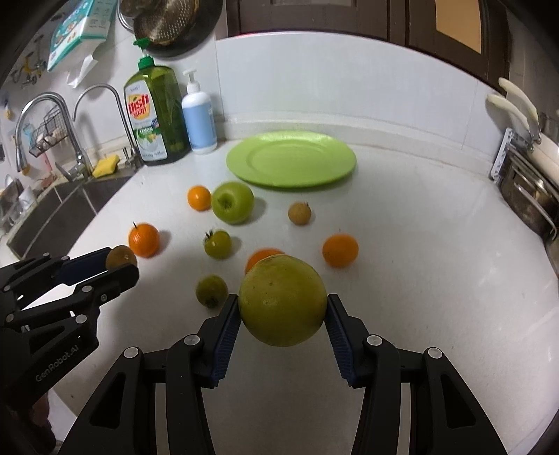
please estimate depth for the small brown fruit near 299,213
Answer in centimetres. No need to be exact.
24
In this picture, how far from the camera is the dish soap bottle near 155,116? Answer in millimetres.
312
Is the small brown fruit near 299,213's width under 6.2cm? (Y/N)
Y
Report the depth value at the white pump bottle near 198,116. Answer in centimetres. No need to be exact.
35
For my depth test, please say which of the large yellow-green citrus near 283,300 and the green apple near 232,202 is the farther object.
green apple
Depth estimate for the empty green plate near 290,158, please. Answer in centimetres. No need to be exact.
36
